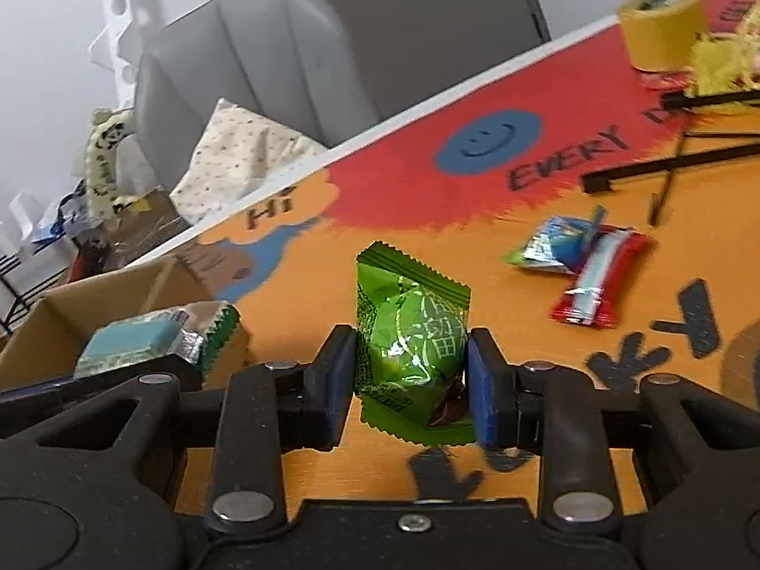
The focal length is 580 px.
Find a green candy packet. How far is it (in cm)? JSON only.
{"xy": [410, 342], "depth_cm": 13.1}
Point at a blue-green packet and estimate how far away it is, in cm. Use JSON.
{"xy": [550, 245], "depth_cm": 31.6}
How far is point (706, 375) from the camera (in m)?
0.23
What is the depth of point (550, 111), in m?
0.48
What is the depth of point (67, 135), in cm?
186.4
